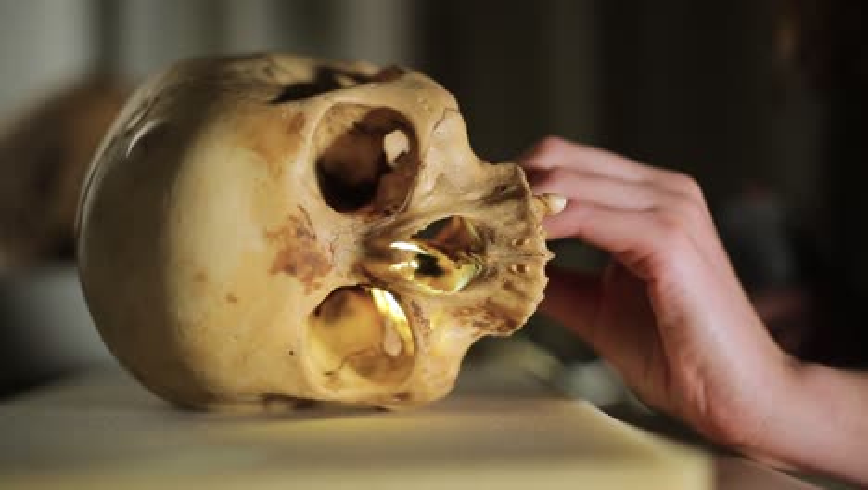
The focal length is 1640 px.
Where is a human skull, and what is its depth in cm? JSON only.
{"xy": [301, 236], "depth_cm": 58.0}
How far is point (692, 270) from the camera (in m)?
0.656
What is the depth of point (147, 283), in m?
0.575
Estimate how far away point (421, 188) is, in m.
0.600
